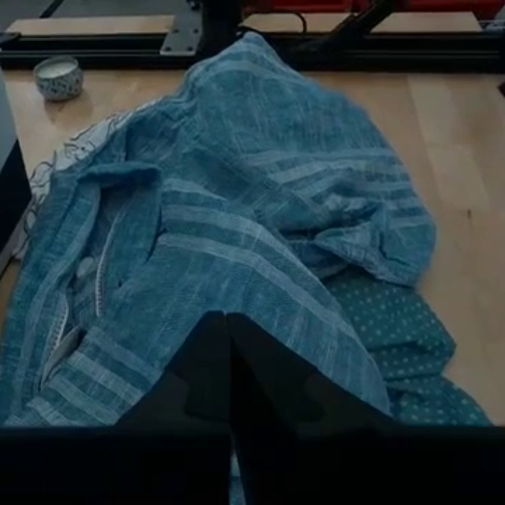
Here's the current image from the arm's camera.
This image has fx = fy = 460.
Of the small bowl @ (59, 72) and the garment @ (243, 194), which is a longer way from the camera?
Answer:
It's the small bowl.
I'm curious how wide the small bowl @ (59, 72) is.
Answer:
Around 5.8 centimeters, I'd say.
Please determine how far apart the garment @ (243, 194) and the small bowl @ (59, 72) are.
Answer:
~40.2 centimeters
